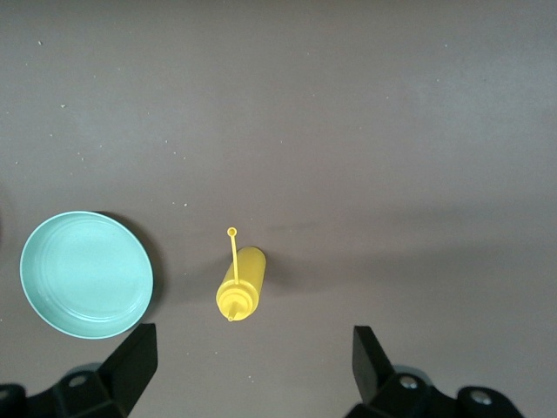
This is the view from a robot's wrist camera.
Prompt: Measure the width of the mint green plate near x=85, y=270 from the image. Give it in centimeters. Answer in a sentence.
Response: The real width of the mint green plate near x=85, y=270 is roughly 19.7 centimeters.

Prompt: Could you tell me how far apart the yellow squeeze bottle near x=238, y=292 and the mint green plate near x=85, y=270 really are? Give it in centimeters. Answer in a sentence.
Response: Measured in 3D, the distance from the yellow squeeze bottle near x=238, y=292 to the mint green plate near x=85, y=270 is 29.6 centimeters.

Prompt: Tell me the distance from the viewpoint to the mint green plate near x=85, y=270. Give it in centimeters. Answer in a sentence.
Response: From the viewpoint of this photo, the mint green plate near x=85, y=270 is 51.3 centimeters away.

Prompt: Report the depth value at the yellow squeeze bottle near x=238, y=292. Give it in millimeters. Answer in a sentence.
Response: The yellow squeeze bottle near x=238, y=292 sits 362 millimeters from the camera.

